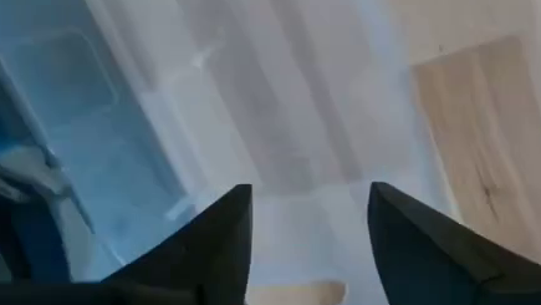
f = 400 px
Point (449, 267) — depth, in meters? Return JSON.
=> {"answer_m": 0.066}
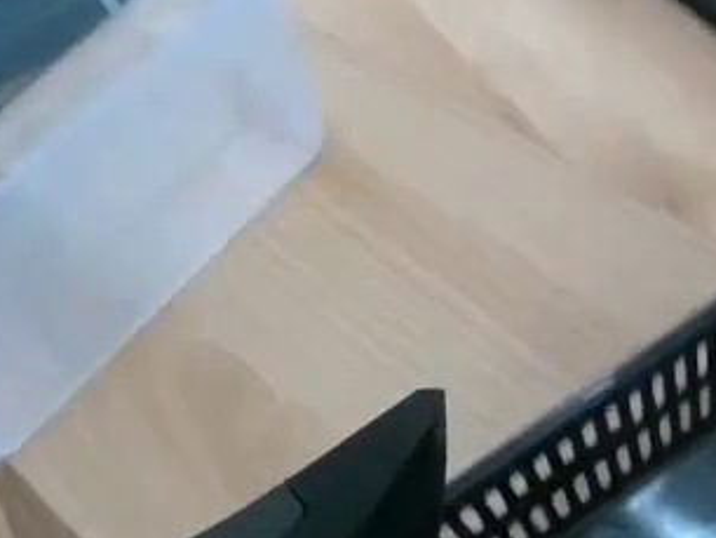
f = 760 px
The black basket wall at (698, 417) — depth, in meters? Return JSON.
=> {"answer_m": 0.215}
